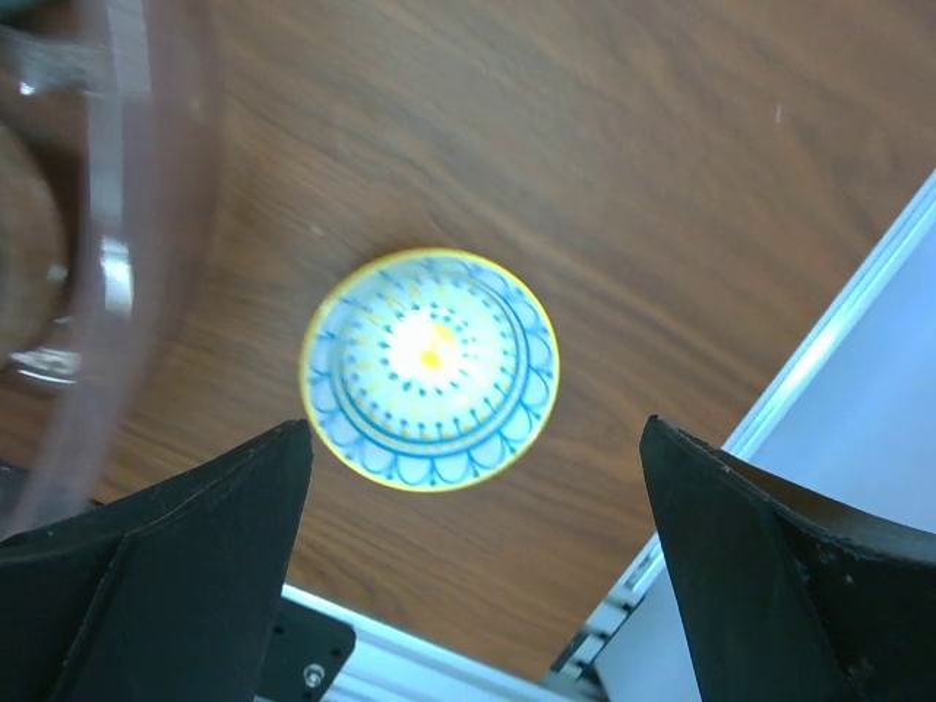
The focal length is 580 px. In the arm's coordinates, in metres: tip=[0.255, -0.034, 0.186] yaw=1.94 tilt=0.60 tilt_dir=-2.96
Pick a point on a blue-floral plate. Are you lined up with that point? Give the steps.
Blue-floral plate: pixel (430, 361)
Where the gripper would land if lowered straight down: (439, 305)
Offset right in the picture ≈ -0.005 m
Offset up in the picture ≈ -0.031 m
Picture right, in the arm's axes = (cos(yaw), sin(yaw)) = (cos(1.94), sin(1.94)) = (-0.361, 0.933)
Picture up, in the arm's axes = (-sin(yaw), cos(yaw)) = (-0.933, -0.361)
Move = offset right × picture right + offset up × picture up = -0.005 × (-0.361, 0.933) + (-0.031) × (-0.933, -0.361) = (0.031, 0.007) m
Target = tip + move = (0.255, -0.034) + (0.031, 0.007) = (0.286, -0.027) m
Length of the move = √(0.031² + 0.007²) = 0.032 m
Lined up (within 0.02 m)? 0.032 ≥ 0.02, so no
